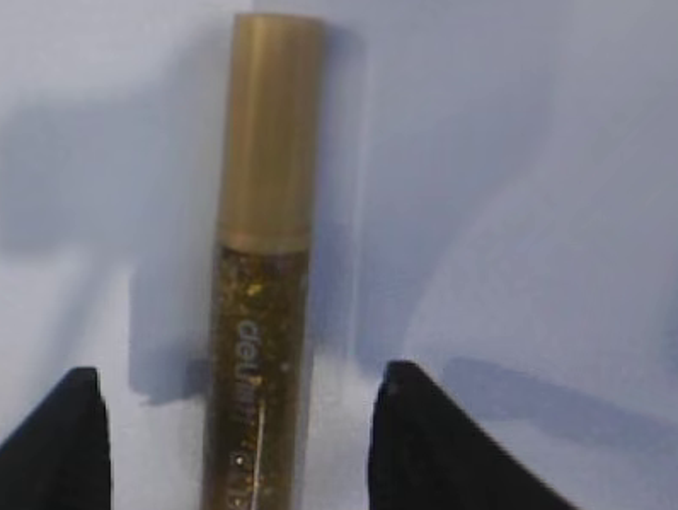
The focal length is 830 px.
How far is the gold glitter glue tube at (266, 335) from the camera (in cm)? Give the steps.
Real span ≈ 1.3 cm
Endpoints: (212, 332), (302, 338)
Span in the image = sqrt((302 - 212)^2 + (338 - 332)^2) = 90 px
Depth = focal length * real span / span in the image = 830 * 1.3 / 90 = 12.0 cm
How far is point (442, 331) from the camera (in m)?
0.13
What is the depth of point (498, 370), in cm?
13.1
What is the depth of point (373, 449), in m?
0.12
